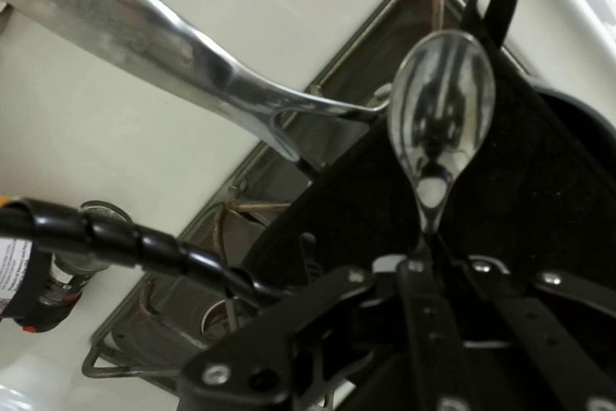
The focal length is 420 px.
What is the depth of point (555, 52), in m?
0.288
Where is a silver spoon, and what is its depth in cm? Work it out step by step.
Location: (442, 98)
Edges: (389, 105), (478, 149)
Apparent size = √((478 - 389)² + (149 - 105)²) = 99 px
Physical size ≈ 3.4 cm
Depth = focal length · physical size / apparent size = 420 · 3.4 / 99 = 14.4 cm
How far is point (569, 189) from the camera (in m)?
0.206
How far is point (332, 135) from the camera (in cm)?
30.9
